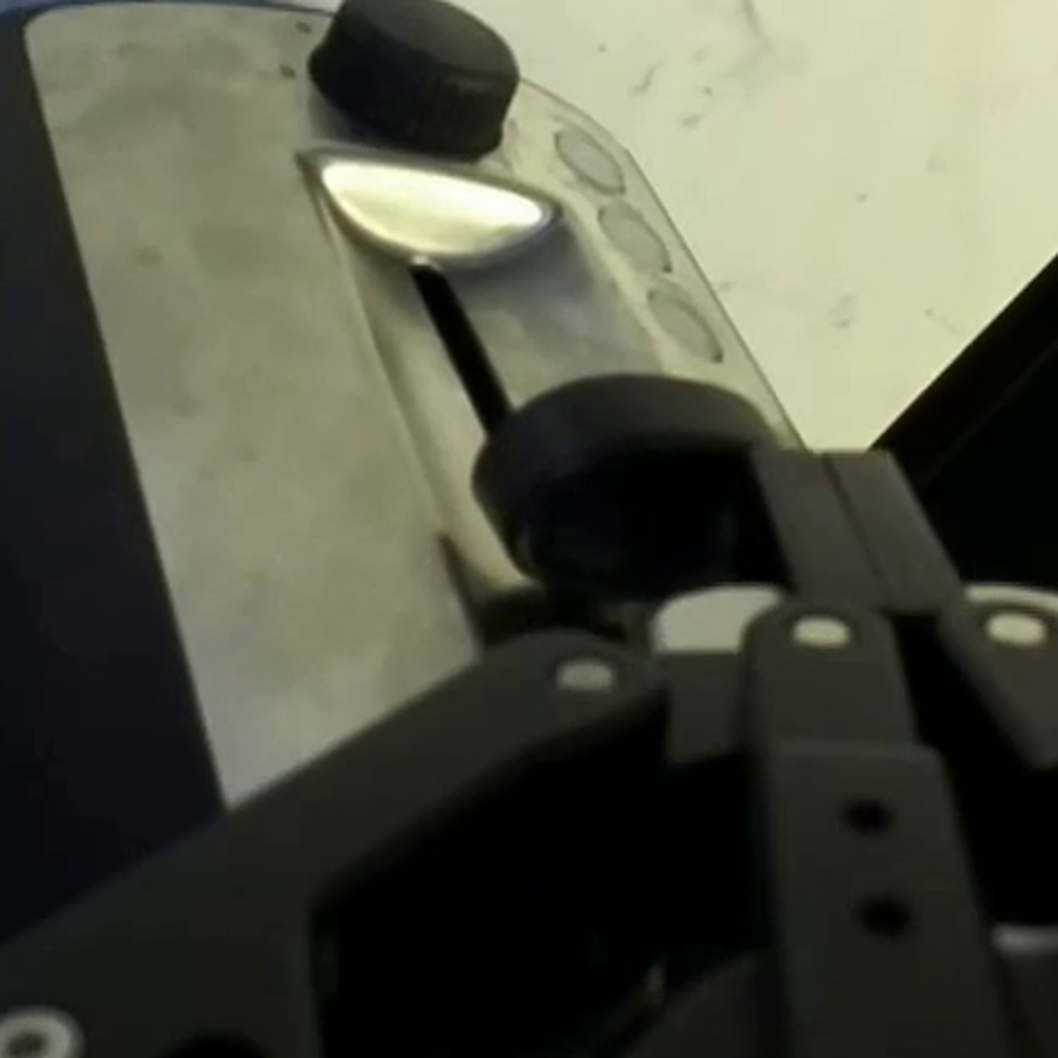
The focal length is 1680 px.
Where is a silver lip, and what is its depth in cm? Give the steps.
Pixel: (436, 211)
Opposite edges: (314, 192), (546, 236)
Apparent span = √((546 − 314)² + (236 − 192)²) = 236 px
Actual span ≈ 3.2 cm
Depth = focal length × actual span ÷ apparent span = 1680 × 3.2 ÷ 236 = 22.8 cm
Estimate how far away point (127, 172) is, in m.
0.209
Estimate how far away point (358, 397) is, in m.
0.189
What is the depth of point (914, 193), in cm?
33.9
